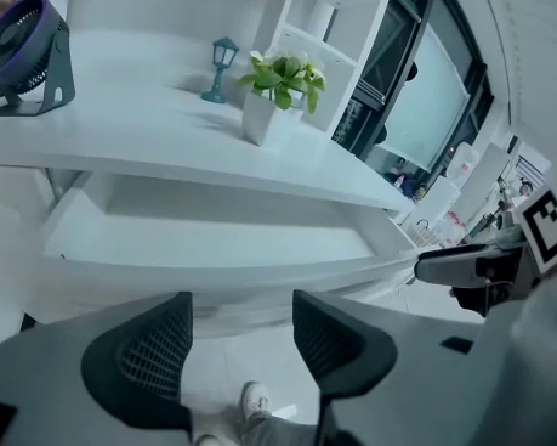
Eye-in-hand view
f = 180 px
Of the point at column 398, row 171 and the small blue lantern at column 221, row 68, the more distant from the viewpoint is the point at column 398, row 171.
